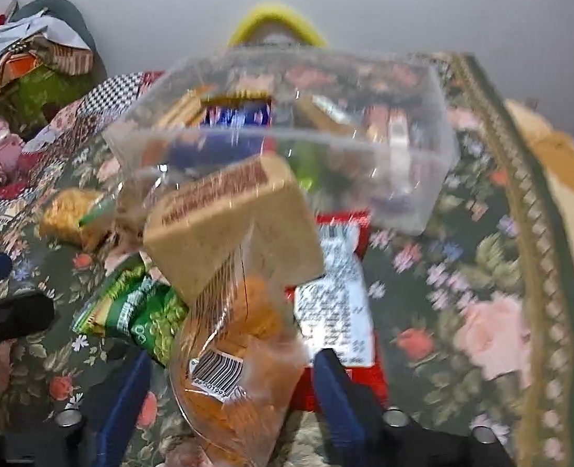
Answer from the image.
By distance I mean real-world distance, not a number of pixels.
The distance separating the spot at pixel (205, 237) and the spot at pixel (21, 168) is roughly 96 centimetres.
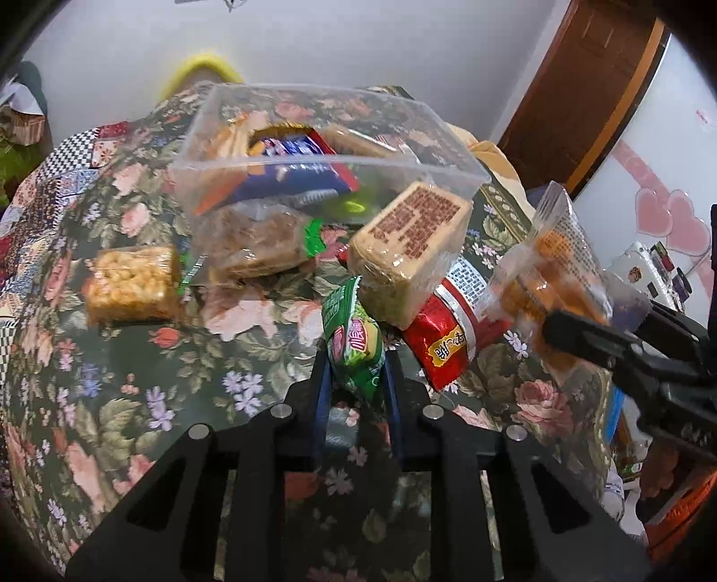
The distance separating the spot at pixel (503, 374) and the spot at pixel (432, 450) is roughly 14 centimetres.
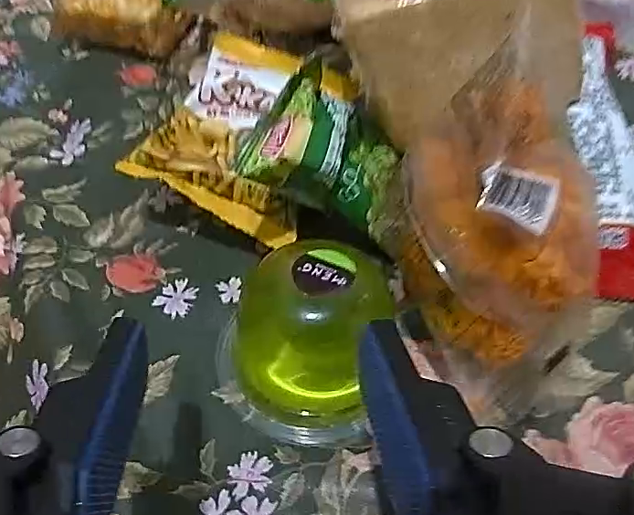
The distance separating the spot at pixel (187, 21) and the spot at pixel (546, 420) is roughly 24 centimetres.
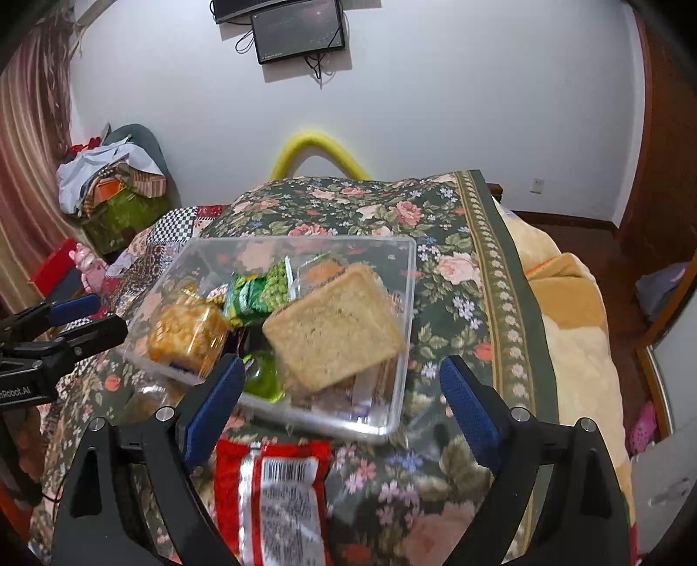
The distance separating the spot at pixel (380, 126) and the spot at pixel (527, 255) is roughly 109 centimetres.
